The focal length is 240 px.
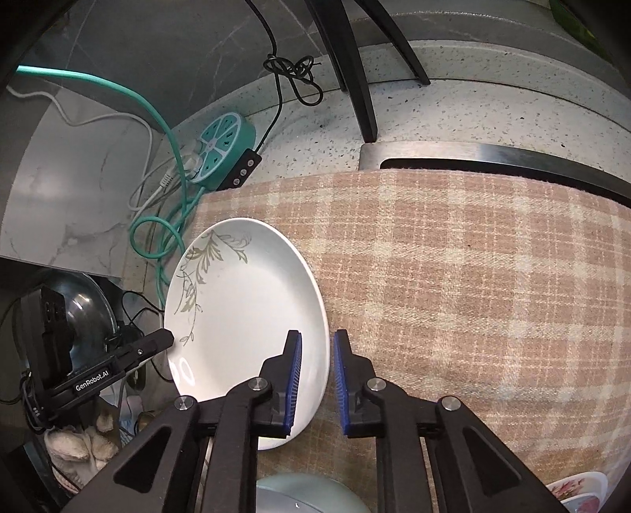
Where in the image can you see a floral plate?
(580, 491)

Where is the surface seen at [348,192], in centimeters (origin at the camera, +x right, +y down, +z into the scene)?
(2.3, -5.9, 17.0)

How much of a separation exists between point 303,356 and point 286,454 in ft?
0.316

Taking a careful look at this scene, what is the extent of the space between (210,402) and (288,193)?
0.166 metres

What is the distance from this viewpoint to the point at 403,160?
7.28 inches

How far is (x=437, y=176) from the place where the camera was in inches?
5.55

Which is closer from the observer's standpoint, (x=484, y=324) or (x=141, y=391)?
(x=484, y=324)

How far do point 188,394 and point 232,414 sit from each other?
6.87 inches

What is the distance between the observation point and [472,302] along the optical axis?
0.398 ft

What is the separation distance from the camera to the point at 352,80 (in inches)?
5.65

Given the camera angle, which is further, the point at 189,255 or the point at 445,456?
the point at 189,255

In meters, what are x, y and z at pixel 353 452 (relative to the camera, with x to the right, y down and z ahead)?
(0.026, 0.123, 0.135)

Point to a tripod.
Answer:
(347,59)

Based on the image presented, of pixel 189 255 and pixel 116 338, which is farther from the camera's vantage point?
pixel 116 338

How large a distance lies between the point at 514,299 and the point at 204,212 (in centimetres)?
28.6

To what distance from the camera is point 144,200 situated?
35.3 centimetres

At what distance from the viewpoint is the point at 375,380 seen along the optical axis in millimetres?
79

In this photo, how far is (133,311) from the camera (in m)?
0.376

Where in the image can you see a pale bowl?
(308,495)

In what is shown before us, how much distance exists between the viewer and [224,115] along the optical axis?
0.283m
